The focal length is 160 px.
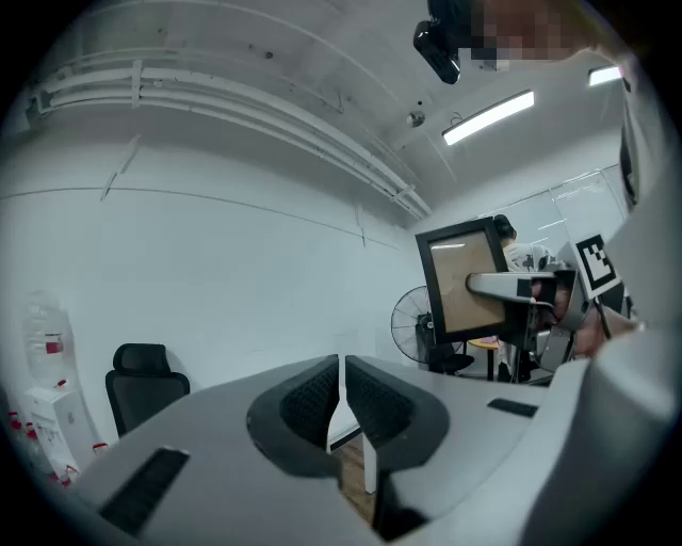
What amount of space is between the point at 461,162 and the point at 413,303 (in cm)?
290.4

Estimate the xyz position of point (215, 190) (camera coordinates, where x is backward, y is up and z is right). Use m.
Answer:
(-0.956, 0.629, -0.952)

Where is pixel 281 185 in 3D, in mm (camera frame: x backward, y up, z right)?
(-1398, 859, -579)

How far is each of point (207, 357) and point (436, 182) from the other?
402.2 centimetres

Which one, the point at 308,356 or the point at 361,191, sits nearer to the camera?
the point at 308,356

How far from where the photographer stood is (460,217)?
233.1cm

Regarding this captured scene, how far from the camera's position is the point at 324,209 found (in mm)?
1701

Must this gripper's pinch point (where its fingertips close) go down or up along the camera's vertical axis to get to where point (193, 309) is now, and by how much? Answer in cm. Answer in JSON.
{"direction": "down", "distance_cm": 16.0}

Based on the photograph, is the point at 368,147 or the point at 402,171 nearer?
the point at 368,147

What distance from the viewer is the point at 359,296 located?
1667 millimetres

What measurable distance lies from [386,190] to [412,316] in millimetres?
1657

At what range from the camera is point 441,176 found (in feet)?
8.49

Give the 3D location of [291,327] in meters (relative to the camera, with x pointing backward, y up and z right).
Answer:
(-1.114, -0.401, -0.365)

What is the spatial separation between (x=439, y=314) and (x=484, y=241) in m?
0.11

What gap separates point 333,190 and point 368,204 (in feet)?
2.34

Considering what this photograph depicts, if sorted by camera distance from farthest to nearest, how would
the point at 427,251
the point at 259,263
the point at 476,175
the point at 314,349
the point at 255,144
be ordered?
1. the point at 476,175
2. the point at 255,144
3. the point at 314,349
4. the point at 259,263
5. the point at 427,251

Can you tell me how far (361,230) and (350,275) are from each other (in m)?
0.70

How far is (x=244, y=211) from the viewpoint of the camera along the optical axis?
108.6cm

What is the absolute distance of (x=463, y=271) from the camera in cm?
17.7

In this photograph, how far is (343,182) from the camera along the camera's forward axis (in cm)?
211.1

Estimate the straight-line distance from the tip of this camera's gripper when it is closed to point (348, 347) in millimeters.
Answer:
1434

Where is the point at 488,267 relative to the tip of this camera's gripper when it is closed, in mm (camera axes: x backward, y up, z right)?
(-53, 61, 179)

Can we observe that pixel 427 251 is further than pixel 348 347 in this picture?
No

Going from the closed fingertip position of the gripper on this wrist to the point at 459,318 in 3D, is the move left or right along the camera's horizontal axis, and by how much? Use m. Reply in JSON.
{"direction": "right", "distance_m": 0.140}

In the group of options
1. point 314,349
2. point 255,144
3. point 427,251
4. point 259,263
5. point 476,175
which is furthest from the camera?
point 476,175

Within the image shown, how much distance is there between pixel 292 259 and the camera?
4.176 ft

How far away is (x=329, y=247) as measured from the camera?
5.180 ft
